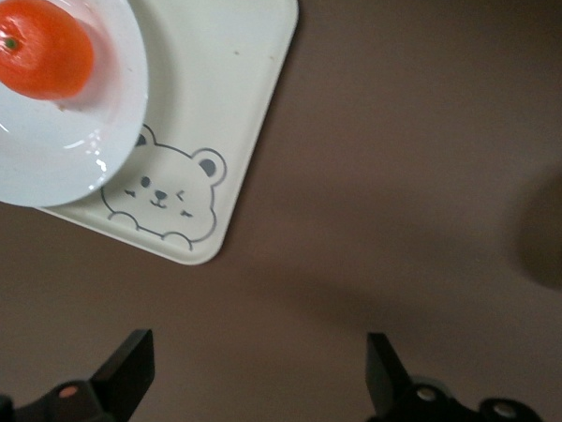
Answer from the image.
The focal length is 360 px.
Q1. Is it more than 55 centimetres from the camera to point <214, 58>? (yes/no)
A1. no

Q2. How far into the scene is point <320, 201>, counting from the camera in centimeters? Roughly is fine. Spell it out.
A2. thirty-four centimetres

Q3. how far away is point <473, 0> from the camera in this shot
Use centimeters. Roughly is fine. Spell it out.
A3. twenty-nine centimetres

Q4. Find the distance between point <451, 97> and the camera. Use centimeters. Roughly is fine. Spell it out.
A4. thirty centimetres

